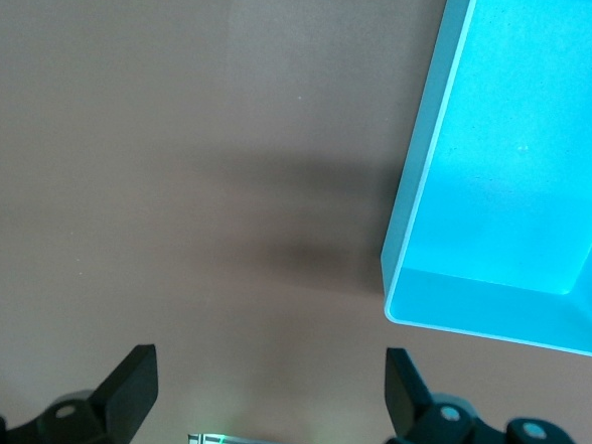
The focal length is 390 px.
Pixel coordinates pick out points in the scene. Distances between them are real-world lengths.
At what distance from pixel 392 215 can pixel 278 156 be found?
0.14m

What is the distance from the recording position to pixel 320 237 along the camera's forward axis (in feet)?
1.42

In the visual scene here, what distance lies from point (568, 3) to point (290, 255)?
1.169ft

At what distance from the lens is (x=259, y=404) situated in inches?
20.55

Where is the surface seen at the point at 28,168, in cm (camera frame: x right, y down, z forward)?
(-29.3, -5.9, 42.6)

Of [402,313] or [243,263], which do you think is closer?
[402,313]

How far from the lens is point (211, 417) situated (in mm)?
536

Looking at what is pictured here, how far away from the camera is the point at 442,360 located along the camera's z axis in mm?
480

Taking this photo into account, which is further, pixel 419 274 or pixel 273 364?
pixel 273 364

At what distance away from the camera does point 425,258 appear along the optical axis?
434 mm

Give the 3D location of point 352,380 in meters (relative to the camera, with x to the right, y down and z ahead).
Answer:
(0.073, 0.202, 0.499)

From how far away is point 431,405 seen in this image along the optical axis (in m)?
0.11

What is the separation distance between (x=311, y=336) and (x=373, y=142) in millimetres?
245

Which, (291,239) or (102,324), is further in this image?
(102,324)

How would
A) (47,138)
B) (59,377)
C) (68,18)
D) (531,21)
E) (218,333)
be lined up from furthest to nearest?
(59,377) > (218,333) > (47,138) > (68,18) > (531,21)

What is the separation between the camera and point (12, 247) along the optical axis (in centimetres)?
46.1

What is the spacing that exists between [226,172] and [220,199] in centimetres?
3.1

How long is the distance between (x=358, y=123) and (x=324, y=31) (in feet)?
0.30

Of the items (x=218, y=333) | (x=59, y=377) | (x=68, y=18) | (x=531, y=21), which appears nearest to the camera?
(x=531, y=21)

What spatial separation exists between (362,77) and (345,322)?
278 millimetres

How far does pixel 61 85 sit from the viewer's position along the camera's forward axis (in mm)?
392

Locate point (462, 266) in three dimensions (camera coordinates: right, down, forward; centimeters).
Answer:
(18.7, 5.0, 43.4)

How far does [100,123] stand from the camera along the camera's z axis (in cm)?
40.3
